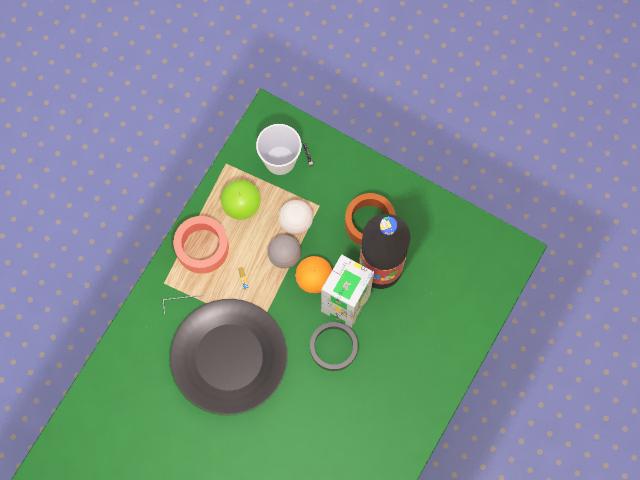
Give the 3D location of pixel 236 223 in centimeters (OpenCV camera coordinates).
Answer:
(-16.9, -3.3, 263.9)

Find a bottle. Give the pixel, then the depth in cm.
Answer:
(385,249), 236.0 cm

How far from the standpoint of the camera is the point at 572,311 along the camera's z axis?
321.6 cm

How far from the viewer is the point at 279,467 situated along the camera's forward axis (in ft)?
8.235

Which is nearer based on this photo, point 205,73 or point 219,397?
point 219,397

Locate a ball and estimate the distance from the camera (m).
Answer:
(295, 217), 2.572 m

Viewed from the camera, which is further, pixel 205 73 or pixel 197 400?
pixel 205 73

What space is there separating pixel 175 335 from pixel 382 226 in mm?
510

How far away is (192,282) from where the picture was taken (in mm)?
2606

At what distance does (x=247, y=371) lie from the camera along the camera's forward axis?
2.554 m

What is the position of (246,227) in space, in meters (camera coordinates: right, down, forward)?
(-0.149, -0.025, 2.637)

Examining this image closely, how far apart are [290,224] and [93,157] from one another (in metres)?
0.923

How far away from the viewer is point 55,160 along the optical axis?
3317 millimetres

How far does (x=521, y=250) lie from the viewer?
2626 mm

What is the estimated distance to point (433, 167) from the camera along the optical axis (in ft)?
10.874

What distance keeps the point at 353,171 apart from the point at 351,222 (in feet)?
0.433

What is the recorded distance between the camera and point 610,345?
319.3 cm

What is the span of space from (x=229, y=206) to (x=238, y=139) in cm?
17.6
